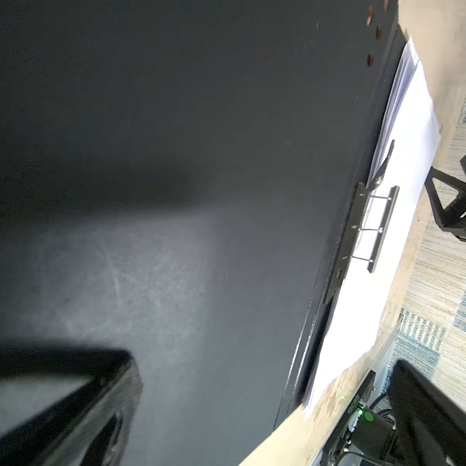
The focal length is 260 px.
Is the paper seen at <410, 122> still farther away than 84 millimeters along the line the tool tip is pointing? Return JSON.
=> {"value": true}
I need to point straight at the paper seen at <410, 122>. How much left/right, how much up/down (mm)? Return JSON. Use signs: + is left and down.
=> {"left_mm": -135, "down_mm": -60}
